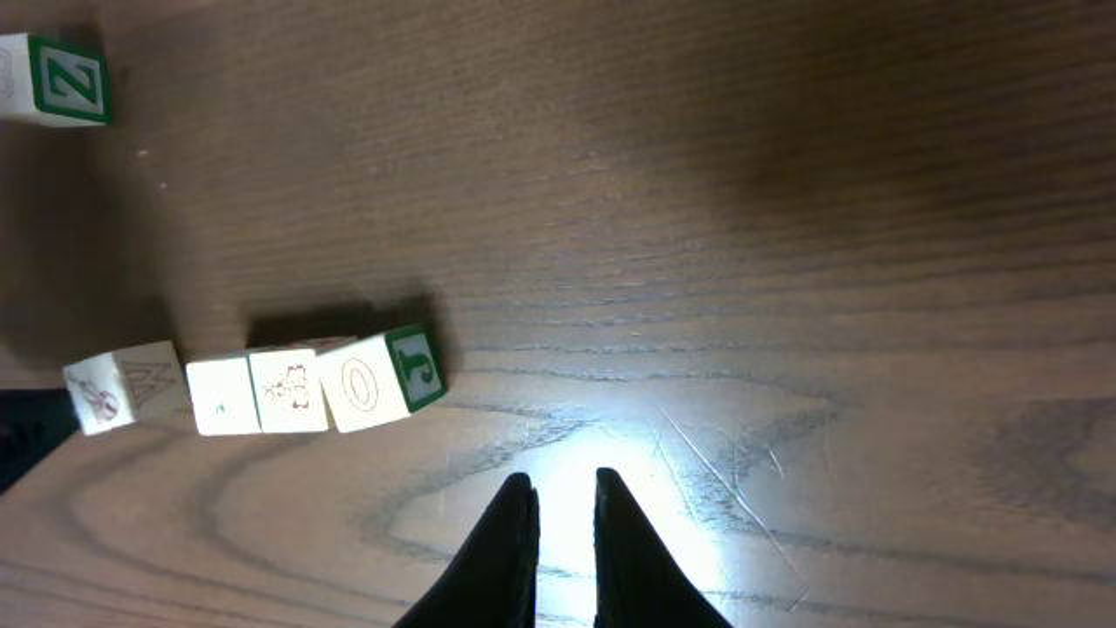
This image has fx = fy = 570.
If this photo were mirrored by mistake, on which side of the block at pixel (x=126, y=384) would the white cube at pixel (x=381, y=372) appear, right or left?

Left.

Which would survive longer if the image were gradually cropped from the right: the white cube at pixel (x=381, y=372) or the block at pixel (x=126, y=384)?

The block.

